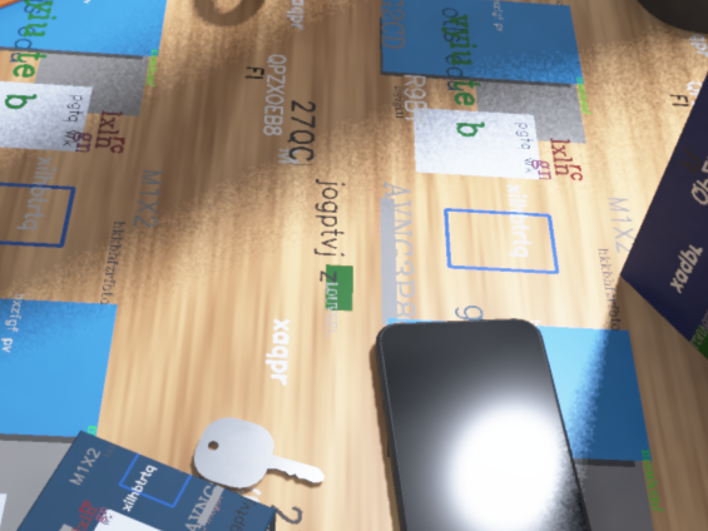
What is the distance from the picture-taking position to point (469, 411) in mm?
435

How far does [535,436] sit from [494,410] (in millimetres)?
18

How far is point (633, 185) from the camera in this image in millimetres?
528

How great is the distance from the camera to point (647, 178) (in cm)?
53.1

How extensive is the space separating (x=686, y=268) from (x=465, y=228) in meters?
0.098

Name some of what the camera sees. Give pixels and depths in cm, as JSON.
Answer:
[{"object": "key", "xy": [243, 456], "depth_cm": 42.1}]

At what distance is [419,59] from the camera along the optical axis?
57.0 centimetres

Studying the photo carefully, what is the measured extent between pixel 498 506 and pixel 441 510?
0.021m

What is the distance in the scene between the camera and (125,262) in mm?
475

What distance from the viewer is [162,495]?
1.269ft

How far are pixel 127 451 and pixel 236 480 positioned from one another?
43 mm

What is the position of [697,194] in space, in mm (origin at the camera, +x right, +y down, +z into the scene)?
(130, -27, 432)

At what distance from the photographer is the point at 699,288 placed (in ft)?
1.488

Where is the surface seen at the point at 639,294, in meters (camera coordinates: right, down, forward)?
(0.123, 0.013, 0.488)

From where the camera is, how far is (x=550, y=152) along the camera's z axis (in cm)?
53.7
